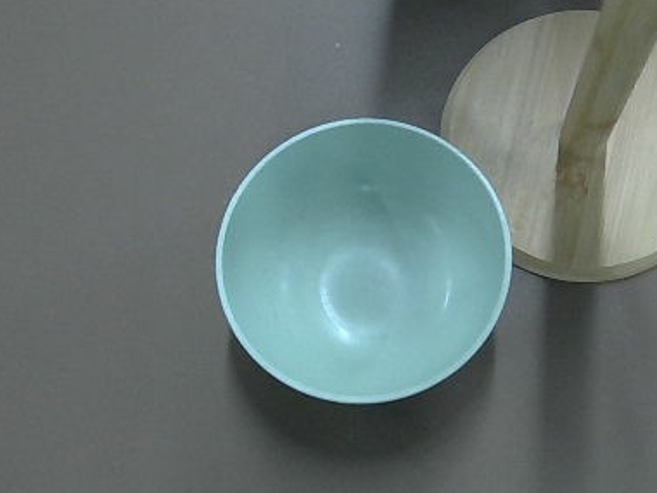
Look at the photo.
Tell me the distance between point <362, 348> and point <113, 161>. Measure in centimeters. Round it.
Just about 18 cm.
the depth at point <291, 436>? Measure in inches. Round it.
About 16 in from the camera.
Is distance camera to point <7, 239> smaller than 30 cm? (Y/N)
N.
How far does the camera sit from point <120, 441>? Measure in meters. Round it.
The camera is 0.41 m from point <120, 441>.
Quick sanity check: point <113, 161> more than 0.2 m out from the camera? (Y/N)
Y.
